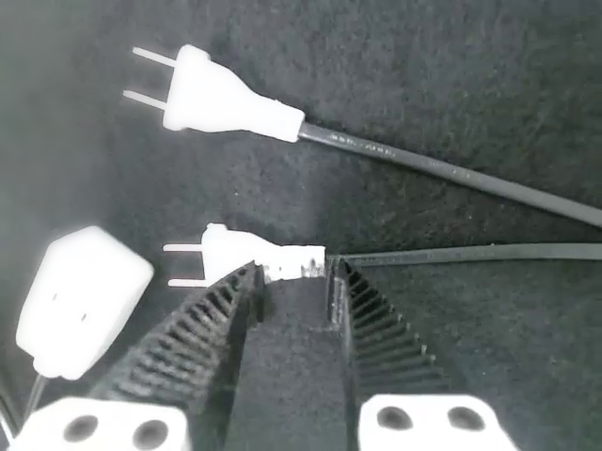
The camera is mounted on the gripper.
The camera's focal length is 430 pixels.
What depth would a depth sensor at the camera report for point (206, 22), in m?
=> 0.130 meters.
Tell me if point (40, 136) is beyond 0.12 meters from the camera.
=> Yes.
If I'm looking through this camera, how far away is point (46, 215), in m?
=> The camera is 0.162 meters from point (46, 215).
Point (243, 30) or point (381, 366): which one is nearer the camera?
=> That's point (381, 366).
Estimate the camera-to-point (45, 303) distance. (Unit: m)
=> I'd say 0.147 meters.
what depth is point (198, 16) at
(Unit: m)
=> Point (198, 16) sits about 0.130 meters away.
